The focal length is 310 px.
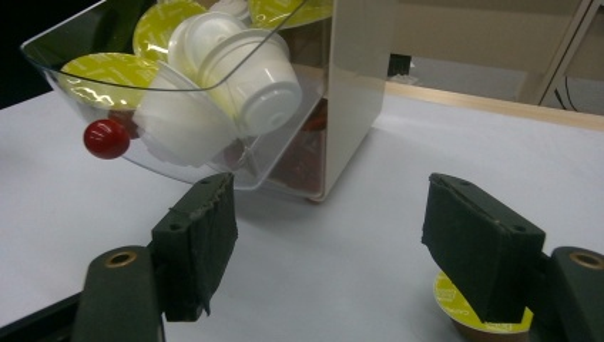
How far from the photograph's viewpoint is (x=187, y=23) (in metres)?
0.171

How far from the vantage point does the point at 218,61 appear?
14.3 centimetres

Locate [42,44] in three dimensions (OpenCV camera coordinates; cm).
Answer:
(-13.3, -6.5, 15.8)

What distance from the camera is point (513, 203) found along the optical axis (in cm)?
25.6

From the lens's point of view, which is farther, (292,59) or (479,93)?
(479,93)

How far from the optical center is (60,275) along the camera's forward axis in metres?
0.211

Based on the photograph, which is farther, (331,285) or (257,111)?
(331,285)

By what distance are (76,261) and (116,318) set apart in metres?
0.219

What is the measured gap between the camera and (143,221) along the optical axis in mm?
248

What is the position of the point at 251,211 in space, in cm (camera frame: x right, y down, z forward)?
(-4.1, 3.3, 25.4)

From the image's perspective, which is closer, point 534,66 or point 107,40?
point 107,40

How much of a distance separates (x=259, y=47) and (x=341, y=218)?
0.484 ft

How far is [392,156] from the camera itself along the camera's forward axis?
0.309 meters

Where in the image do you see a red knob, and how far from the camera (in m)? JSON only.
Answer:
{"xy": [107, 138], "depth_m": 0.129}

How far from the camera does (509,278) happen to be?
6.9 centimetres

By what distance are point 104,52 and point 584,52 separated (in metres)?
1.661

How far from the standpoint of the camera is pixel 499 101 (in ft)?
1.438

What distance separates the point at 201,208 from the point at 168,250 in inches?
0.49
